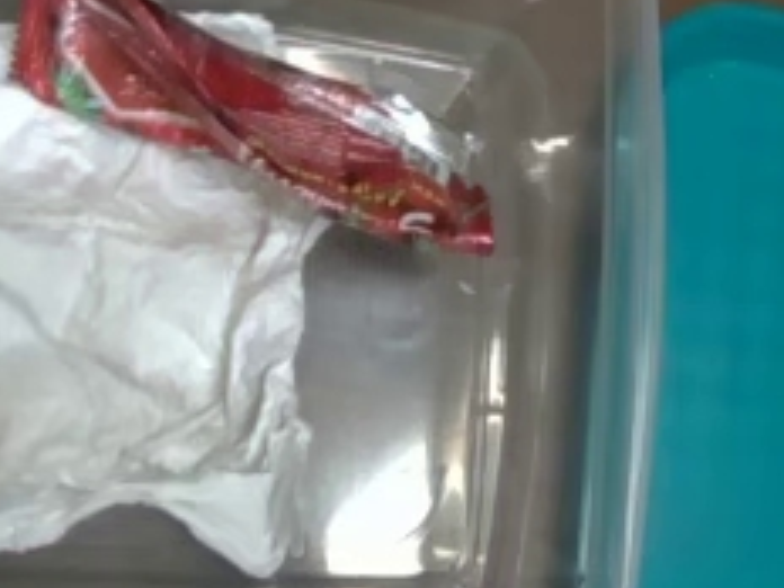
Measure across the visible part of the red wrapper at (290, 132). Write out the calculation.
Real span ~ 13.1 cm
Edges: (25, 3), (493, 232)
Apparent span = sqrt((493 - 25)**2 + (232 - 3)**2) = 521 px
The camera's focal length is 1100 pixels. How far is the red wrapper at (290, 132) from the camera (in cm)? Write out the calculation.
Depth = focal length * real span / apparent span = 1100 * 13.1 / 521 = 27.7 cm
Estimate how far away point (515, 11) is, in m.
0.320
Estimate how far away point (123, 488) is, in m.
0.285
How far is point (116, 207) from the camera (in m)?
0.283
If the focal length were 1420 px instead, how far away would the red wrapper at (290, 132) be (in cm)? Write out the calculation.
Depth = focal length * real span / apparent span = 1420 * 13.1 / 521 = 35.7 cm
